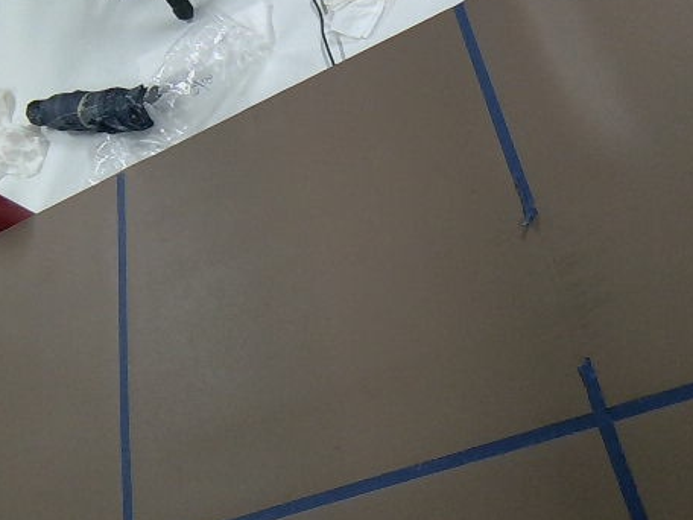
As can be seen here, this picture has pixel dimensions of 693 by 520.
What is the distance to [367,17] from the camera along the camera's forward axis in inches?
33.35

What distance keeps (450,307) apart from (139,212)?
0.374 meters

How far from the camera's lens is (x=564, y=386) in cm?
48.7

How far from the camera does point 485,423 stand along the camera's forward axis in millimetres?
502

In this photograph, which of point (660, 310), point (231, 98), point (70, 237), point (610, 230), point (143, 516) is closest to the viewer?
point (660, 310)

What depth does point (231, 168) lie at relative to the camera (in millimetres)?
715

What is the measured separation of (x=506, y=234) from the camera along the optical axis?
1.805 ft

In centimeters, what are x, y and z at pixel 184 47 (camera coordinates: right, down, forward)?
(-22.0, -28.8, 97.0)

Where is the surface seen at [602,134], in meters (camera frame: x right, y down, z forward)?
(0.198, -0.097, 0.545)

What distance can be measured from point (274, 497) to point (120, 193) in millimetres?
391

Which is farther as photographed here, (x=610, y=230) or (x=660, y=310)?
(x=610, y=230)

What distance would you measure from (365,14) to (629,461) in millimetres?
603

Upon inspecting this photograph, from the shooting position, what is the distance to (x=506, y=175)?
0.570 metres

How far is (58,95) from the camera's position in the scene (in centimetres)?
103.6

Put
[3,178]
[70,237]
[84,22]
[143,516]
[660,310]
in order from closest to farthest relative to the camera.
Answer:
1. [660,310]
2. [143,516]
3. [70,237]
4. [3,178]
5. [84,22]

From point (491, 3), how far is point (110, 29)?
0.682 meters

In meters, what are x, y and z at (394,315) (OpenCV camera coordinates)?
(0.039, 0.045, 0.568)

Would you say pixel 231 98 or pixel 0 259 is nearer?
pixel 0 259

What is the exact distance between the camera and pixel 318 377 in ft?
1.899

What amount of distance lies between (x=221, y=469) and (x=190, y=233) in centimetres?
23.8

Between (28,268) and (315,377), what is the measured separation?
1.348 feet

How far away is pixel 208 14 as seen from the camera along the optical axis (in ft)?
3.268

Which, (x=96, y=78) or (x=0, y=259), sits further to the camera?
(x=96, y=78)
